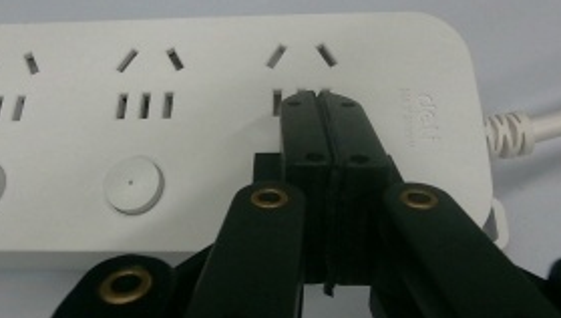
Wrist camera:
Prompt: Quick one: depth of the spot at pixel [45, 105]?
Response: 12.0 cm

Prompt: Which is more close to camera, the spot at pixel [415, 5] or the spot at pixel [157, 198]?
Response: the spot at pixel [157, 198]

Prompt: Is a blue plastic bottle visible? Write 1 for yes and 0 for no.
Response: 0

